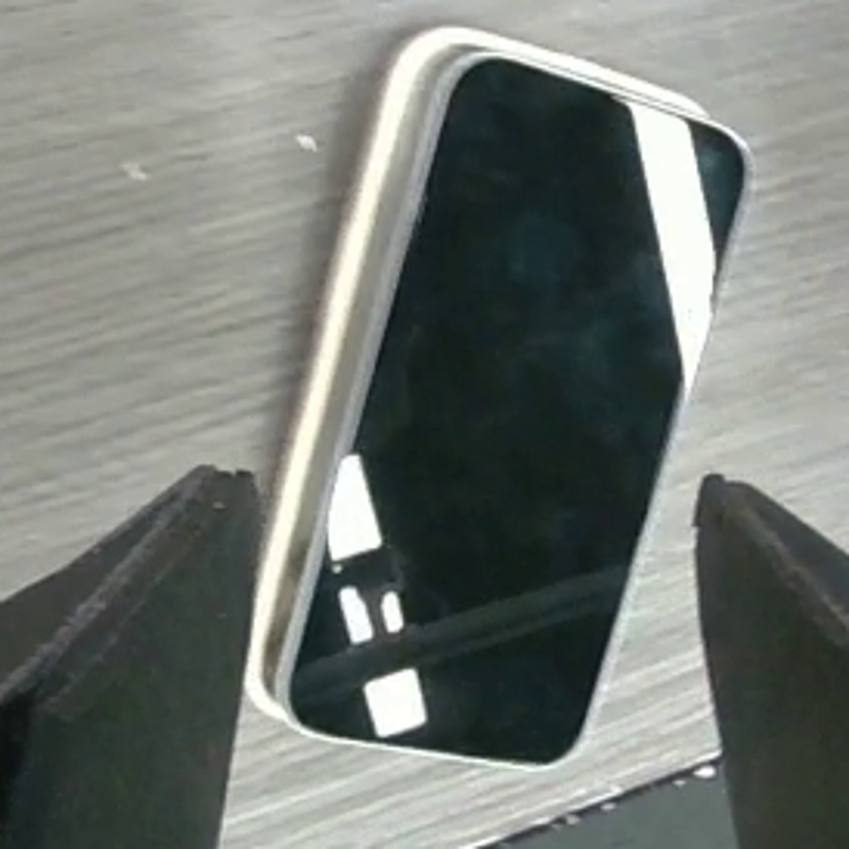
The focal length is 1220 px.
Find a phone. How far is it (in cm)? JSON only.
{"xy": [543, 212], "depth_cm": 25.3}
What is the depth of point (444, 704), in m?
0.269
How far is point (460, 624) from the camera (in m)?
0.266
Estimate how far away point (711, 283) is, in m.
0.265
